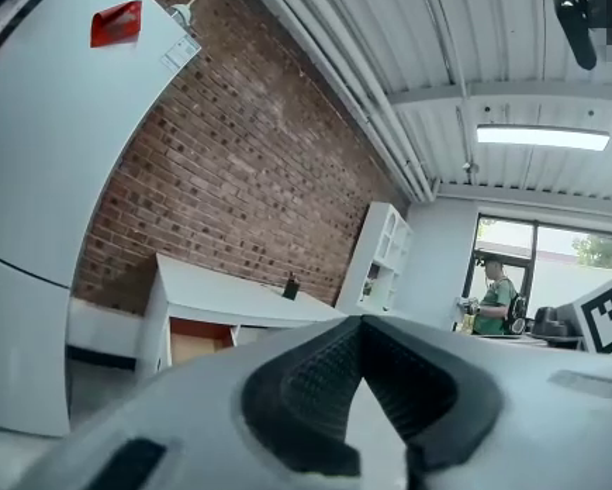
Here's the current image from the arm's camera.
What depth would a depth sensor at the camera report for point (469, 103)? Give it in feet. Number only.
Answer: 4.0
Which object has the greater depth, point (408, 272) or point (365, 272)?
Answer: point (408, 272)
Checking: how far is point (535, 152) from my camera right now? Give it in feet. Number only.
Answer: 4.5
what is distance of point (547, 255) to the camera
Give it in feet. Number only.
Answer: 6.2
